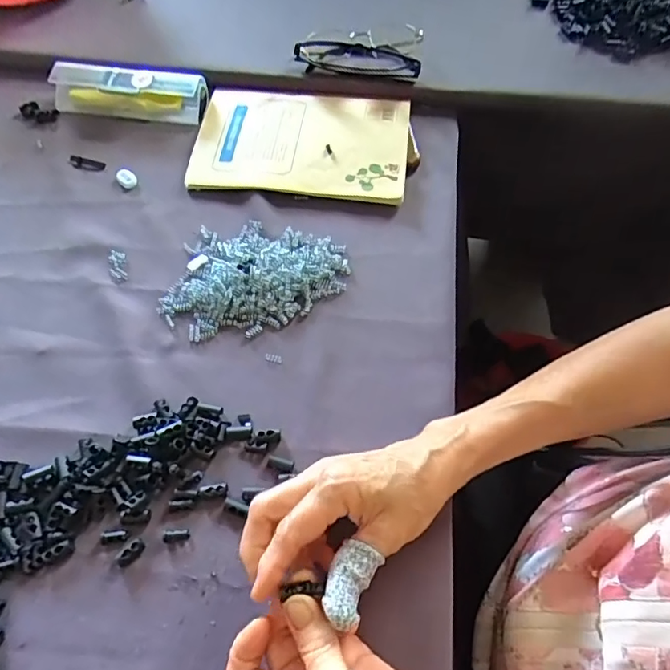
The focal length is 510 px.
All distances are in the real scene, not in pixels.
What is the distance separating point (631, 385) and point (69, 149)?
0.549 metres

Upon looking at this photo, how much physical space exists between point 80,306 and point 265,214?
177 mm

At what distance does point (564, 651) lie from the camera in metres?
0.306

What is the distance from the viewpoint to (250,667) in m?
0.281

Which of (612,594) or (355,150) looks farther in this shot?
(355,150)

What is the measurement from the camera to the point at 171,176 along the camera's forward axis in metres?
0.505

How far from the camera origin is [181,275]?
0.448 metres

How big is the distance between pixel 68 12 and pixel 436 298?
1.929ft

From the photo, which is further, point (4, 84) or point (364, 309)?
point (4, 84)

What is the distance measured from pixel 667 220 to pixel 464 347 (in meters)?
0.383

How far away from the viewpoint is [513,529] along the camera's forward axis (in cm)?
40.2

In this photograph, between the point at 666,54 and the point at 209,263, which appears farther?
the point at 666,54

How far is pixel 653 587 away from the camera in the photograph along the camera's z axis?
25.9cm

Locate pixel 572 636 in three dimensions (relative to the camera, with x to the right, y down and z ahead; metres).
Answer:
(0.145, 0.185, 0.307)

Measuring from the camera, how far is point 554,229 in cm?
71.7

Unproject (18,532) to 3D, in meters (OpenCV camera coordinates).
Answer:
(-0.210, 0.131, 0.344)

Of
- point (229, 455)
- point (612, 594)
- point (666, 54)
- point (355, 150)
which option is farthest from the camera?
point (666, 54)

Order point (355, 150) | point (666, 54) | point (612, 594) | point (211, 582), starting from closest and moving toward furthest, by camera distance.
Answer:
point (612, 594)
point (211, 582)
point (355, 150)
point (666, 54)

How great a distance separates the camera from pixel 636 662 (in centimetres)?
25.1

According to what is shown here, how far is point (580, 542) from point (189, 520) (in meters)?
0.256

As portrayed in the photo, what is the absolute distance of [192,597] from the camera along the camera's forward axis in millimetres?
325

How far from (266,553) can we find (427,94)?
47.6 centimetres

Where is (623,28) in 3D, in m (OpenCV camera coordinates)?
(0.326, -0.346, 0.570)
